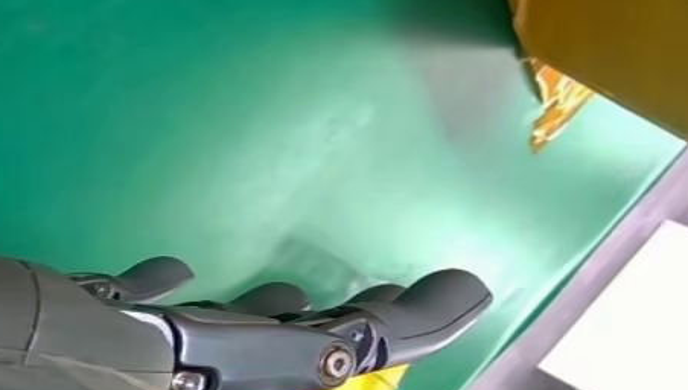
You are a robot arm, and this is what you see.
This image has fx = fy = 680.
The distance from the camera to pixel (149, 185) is 75 millimeters.
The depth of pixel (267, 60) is 78 millimeters.
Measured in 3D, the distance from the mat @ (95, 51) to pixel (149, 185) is 17 millimeters.
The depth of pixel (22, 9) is 59 millimeters.
